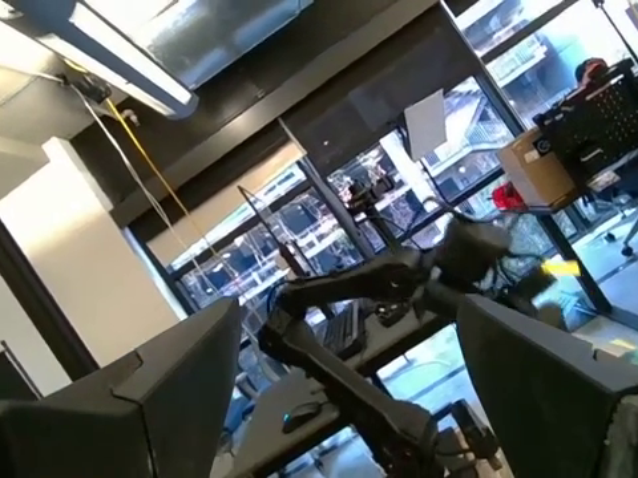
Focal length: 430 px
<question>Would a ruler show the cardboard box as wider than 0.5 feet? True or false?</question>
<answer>True.</answer>
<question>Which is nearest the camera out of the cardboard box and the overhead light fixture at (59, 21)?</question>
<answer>The overhead light fixture.</answer>
